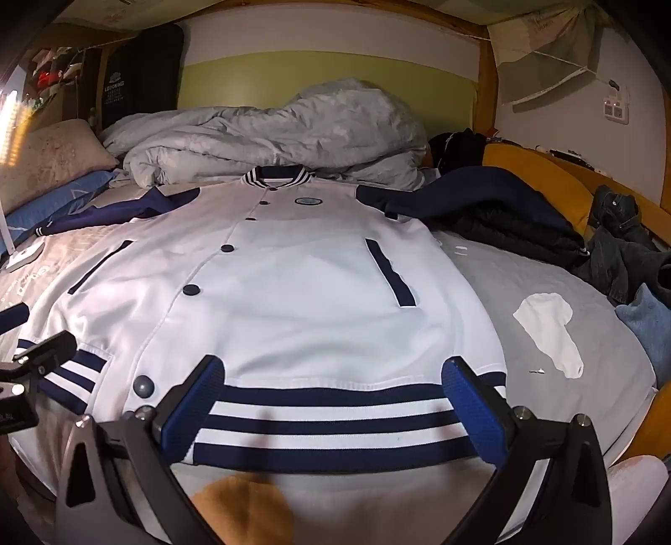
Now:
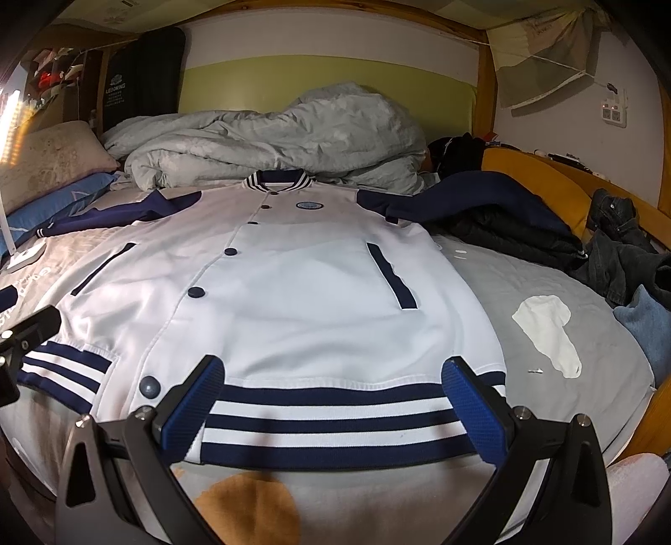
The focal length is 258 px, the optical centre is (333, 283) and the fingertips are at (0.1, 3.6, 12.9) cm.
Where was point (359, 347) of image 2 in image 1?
[356, 346]
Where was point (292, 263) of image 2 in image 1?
[290, 260]
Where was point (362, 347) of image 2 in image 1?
[360, 346]
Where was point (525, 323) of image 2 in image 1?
[526, 322]
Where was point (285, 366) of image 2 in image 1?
[279, 365]
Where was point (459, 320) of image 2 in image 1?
[459, 319]
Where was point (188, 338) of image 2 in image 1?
[182, 337]
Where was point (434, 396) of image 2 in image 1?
[434, 397]
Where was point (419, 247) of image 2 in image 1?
[419, 244]
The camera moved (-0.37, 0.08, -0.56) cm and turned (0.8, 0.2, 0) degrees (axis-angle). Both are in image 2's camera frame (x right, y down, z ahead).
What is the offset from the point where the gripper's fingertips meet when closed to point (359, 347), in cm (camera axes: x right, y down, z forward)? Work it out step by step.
In image 1: (356, 346)
Lens distortion: small
Without the rotation = (356, 346) rotated by (-0.8, -0.2, 0) degrees = (355, 350)
Shift in x = 355 - 359 = -4 px, too small to triangulate
Depth ≈ 19.6 cm
Right of the camera = (x - centre x) · depth / focal length = (359 - 333) · 19.6 / 258 = 2.0 cm
Down from the camera = (y - centre y) · depth / focal length = (347 - 283) · 19.6 / 258 = 4.9 cm
Offset = (right, down, depth) - fingertips = (2.0, 4.9, 19.6) - (0.1, 3.6, 12.9) = (1.9, 1.3, 6.7) cm
Would the fingertips close on that exact spot? no
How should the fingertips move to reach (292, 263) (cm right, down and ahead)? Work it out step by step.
In image 1: (290, 260)
Lens distortion: small
Without the rotation = (290, 260) rotated by (-0.8, -0.2, 0) degrees = (289, 264)
Shift in x = 289 - 292 = -3 px, too small to triangulate
Depth ≈ 29.3 cm
Right of the camera = (x - centre x) · depth / focal length = (292 - 333) · 29.3 / 258 = -4.7 cm
Down from the camera = (y - centre y) · depth / focal length = (263 - 283) · 29.3 / 258 = -2.3 cm
Offset = (right, down, depth) - fingertips = (-4.7, -2.3, 29.3) - (0.1, 3.6, 12.9) = (-4.8, -5.9, 16.4) cm
Would the fingertips close on that exact spot? no
